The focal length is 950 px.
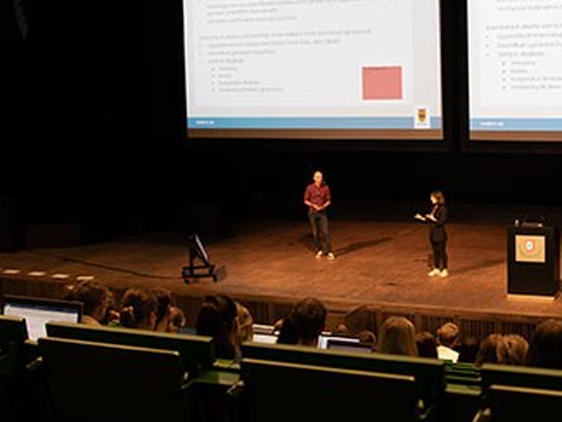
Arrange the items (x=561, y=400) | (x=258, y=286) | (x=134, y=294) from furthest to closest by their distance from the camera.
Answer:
(x=258, y=286) → (x=134, y=294) → (x=561, y=400)

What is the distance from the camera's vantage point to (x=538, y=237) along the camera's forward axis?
28.7ft

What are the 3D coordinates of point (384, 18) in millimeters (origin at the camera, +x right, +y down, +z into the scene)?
(1128, -2104, 10224)

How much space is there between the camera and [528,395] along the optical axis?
260 cm

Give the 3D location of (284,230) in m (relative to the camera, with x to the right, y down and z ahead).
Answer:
(0.05, 0.28, 13.26)

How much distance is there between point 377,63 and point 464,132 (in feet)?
4.05

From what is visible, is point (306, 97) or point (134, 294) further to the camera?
point (306, 97)

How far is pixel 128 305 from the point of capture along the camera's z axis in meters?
5.61

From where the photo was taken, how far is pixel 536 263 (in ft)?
28.8

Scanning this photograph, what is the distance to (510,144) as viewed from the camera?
32.0 ft

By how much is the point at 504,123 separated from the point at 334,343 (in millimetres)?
5729

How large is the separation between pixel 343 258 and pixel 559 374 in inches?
329

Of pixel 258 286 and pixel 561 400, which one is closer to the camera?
pixel 561 400

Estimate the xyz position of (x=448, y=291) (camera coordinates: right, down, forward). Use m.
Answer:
(1.63, 0.79, 9.13)

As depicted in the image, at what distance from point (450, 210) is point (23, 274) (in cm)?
572

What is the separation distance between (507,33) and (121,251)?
5.42m

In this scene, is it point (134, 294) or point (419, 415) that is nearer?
point (419, 415)

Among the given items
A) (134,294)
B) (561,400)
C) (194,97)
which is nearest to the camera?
(561,400)

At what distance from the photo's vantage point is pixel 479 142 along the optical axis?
994cm

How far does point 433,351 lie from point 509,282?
4.39m

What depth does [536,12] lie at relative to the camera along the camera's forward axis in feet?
30.6

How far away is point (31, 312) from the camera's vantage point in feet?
16.8

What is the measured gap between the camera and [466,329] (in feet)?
28.1
